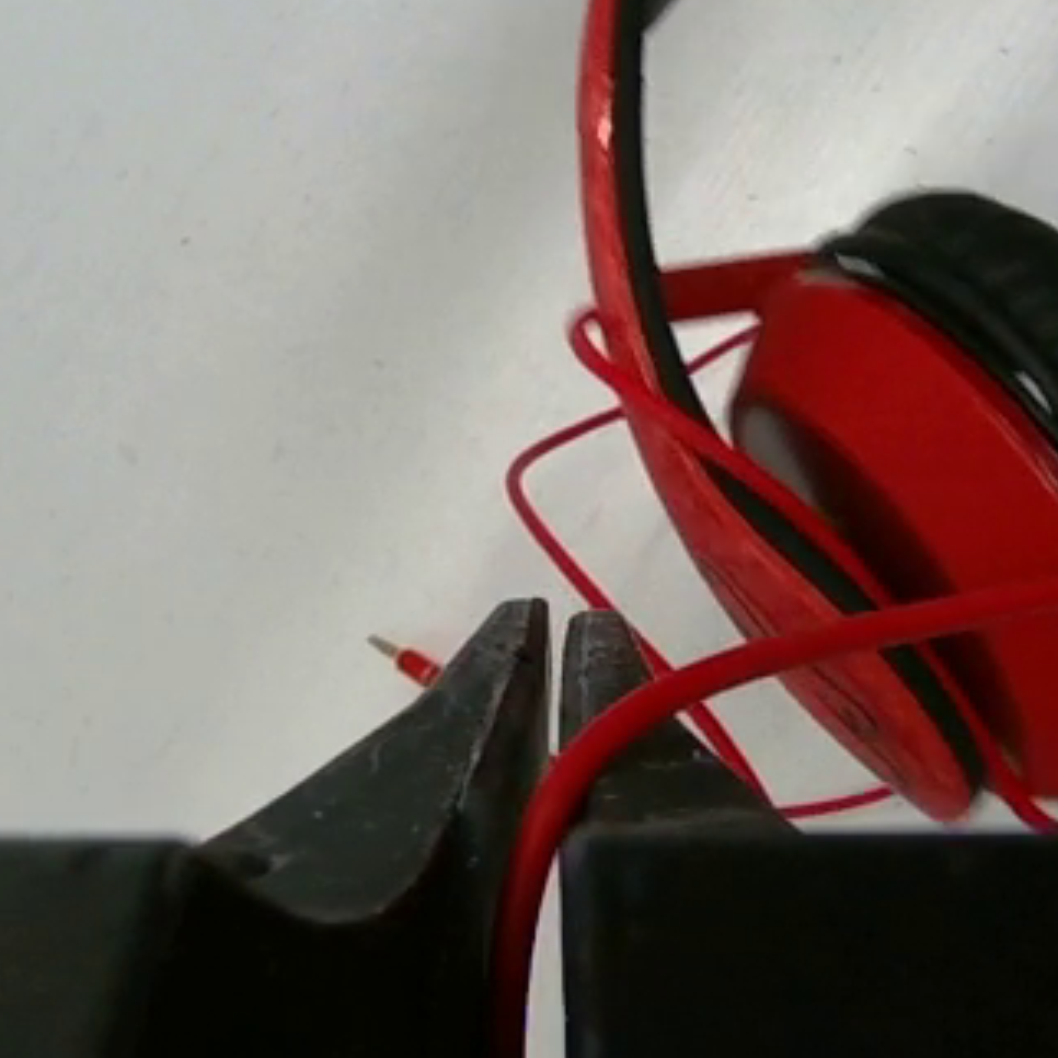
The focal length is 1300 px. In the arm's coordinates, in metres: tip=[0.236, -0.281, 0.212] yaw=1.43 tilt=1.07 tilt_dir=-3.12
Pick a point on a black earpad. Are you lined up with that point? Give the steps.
Black earpad: at (997, 280)
Spot straight below the gripper: (805, 675)
Offset right in the picture ≈ 0.051 m
Offset up in the picture ≈ 0.041 m
Picture right, in the arm's axes = (cos(yaw), sin(yaw)) = (cos(1.43), sin(1.43)) = (0.140, 0.990)
Picture up, in the arm's axes = (-sin(yaw), cos(yaw)) = (-0.990, 0.140)
Move = offset right · picture right + offset up · picture up = 0.051 · (0.140, 0.990) + 0.041 · (-0.990, 0.140) = (-0.033, 0.056) m
Goal = tip + move = (0.236, -0.281) + (-0.033, 0.056) = (0.203, -0.225) m
Distance to move = √((-0.033)² + 0.056²) = 0.065 m
Lined up (within 0.02 m)? 0.065 ≥ 0.02, so no
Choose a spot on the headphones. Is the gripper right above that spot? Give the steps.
Headphones: at (980, 415)
Spot straight below the gripper: (805, 675)
Offset right in the picture ≈ 0.048 m
Offset up in the picture ≈ 0.025 m
Picture right, in the arm's axes = (cos(yaw), sin(yaw)) = (cos(1.43), sin(1.43)) = (0.140, 0.990)
Picture up, in the arm's axes = (-sin(yaw), cos(yaw)) = (-0.990, 0.140)
Move = offset right · picture right + offset up · picture up = 0.048 · (0.140, 0.990) + 0.025 · (-0.990, 0.140) = (-0.018, 0.051) m
Goal = tip + move = (0.236, -0.281) + (-0.018, 0.051) = (0.218, -0.230) m
Distance to move = √((-0.018)² + 0.051²) = 0.054 m
Lined up (within 0.02 m)? 0.054 ≥ 0.02, so no
